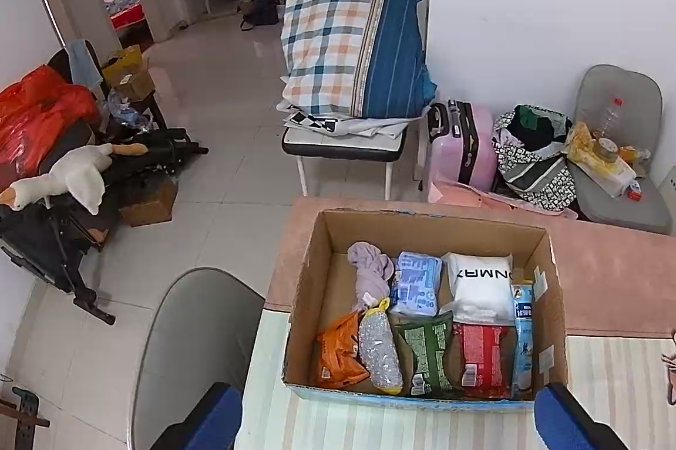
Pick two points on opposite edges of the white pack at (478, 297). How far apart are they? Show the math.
True size ≈ 9.7 cm
Edge pixels: (477, 324), (480, 257)
Size in pixels = √((480 - 477)² + (324 - 257)²) = 67 px
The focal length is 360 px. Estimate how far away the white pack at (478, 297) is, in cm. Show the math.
Depth = focal length × true size / size in pixels = 360 × 9.7 / 67 = 52.1 cm
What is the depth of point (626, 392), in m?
0.47
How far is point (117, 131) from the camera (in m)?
1.36
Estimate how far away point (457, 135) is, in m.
1.09
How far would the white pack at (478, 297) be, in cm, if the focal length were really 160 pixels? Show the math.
Depth = focal length × true size / size in pixels = 160 × 9.7 / 67 = 23.2 cm
